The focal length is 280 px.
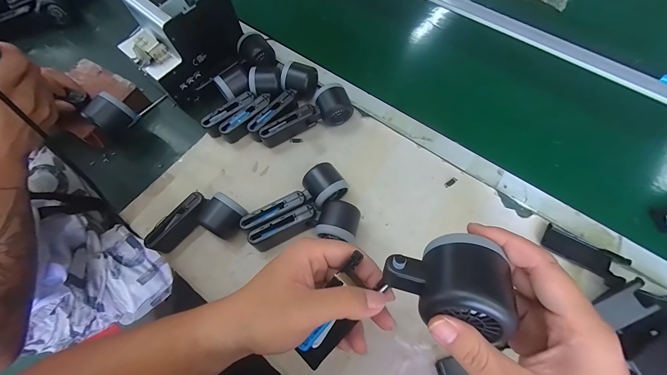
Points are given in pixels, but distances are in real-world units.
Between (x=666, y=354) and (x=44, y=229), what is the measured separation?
956 millimetres

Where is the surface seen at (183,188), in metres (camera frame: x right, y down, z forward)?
(-0.255, 0.002, 0.476)

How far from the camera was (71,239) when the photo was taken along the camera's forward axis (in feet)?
1.820

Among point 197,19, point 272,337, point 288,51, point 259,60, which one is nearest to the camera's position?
point 272,337

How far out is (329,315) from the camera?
19.9cm

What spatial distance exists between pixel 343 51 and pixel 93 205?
31.44 inches

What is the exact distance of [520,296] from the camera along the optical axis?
0.680 feet

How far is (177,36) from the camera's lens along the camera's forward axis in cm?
44.9

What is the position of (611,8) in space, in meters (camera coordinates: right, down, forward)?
(0.664, -0.429, 0.670)

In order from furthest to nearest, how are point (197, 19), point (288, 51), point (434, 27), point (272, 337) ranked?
point (434, 27) → point (288, 51) → point (197, 19) → point (272, 337)

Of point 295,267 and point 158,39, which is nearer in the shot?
point 295,267

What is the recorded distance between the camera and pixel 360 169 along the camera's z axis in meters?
0.476

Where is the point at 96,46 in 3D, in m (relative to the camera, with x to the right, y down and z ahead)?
(-0.608, -0.363, 0.719)

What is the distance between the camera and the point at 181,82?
50.3 centimetres

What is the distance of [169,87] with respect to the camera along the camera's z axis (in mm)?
496

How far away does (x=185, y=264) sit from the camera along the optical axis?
423 mm

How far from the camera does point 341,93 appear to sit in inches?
19.11

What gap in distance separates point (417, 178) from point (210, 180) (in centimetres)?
35.1

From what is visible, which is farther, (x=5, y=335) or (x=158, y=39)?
(x=158, y=39)

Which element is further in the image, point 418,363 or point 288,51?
point 288,51

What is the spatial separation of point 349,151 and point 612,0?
755mm

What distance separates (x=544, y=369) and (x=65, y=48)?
1.005m

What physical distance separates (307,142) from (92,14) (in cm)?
65.2
